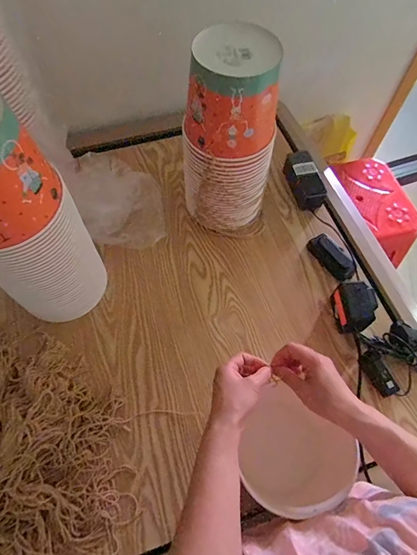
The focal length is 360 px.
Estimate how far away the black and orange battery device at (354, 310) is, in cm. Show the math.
Endpoints: (355, 281), (355, 333)
True size ≈ 9.4 cm
Size in the image = 333 - 281 = 52 px
Distance = focal length * true size / size in the image = 360 * 9.4 / 52 = 65.1 cm
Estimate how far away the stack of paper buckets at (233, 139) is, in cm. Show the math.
Endpoints: (238, 23), (219, 231)
True size ≈ 38.0 cm
Size in the image = sqrt((238 - 219)^2 + (231 - 23)^2) = 209 px
Distance = focal length * true size / size in the image = 360 * 38.0 / 209 = 65.5 cm
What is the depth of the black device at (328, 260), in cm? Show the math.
Endpoints: (311, 238), (351, 278)
True size ≈ 11.7 cm
Size in the image = sqrt((351 - 311)^2 + (278 - 238)^2) = 57 px
Distance = focal length * true size / size in the image = 360 * 11.7 / 57 = 73.9 cm
